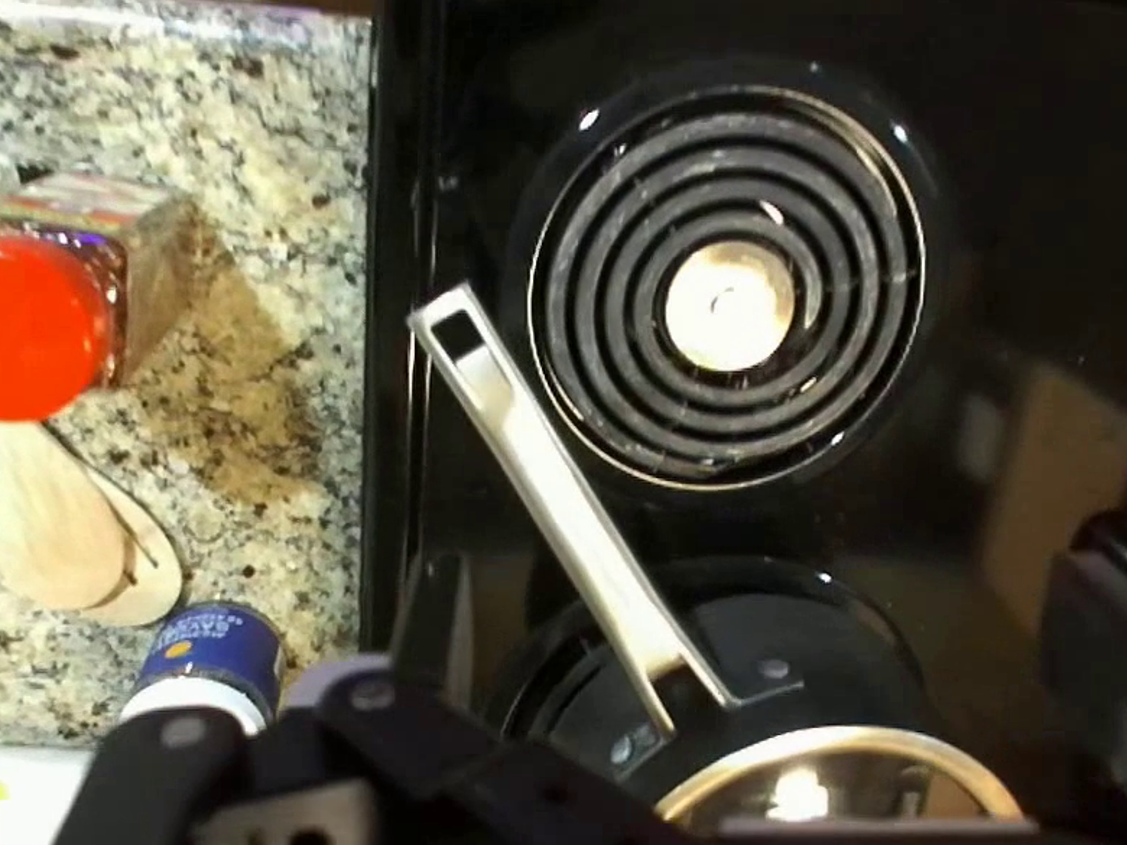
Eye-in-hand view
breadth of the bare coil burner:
15.9 cm
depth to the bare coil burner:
43.1 cm
